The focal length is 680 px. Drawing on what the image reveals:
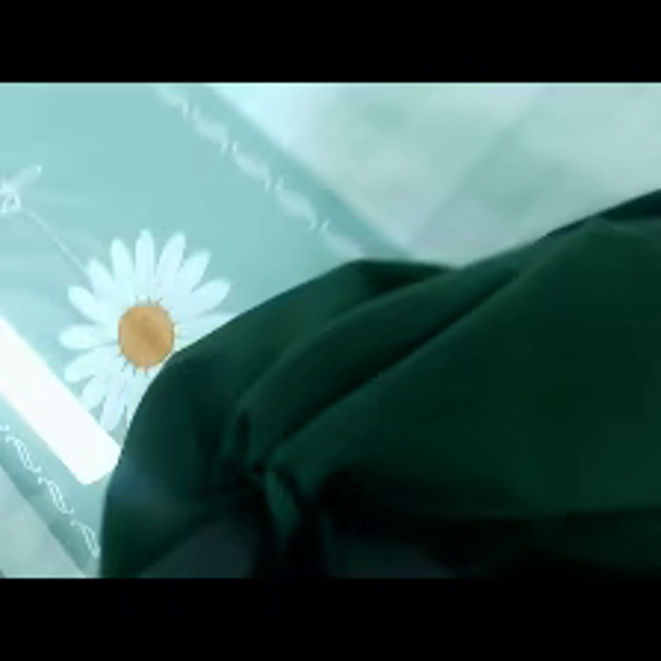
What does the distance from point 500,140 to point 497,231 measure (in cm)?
4.2

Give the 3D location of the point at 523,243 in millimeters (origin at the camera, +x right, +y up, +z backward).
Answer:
(108, 56, -308)

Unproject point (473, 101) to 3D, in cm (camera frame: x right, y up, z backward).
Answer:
(8.7, 12.4, -31.6)

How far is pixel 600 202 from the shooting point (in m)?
0.29

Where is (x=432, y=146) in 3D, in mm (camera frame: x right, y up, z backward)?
(70, 106, -324)

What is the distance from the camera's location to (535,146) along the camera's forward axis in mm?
306

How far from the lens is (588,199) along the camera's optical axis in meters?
0.30

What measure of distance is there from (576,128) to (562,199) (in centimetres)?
3.1

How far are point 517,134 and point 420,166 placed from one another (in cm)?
4.5

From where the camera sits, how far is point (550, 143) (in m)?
0.30

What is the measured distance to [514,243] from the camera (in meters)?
0.31

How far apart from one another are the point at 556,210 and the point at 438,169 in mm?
58

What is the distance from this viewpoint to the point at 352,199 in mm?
340

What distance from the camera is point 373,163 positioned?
1.100 ft

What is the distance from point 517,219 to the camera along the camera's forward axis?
1.013 ft

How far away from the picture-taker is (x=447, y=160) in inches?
12.66

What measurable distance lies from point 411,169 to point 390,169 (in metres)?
0.01
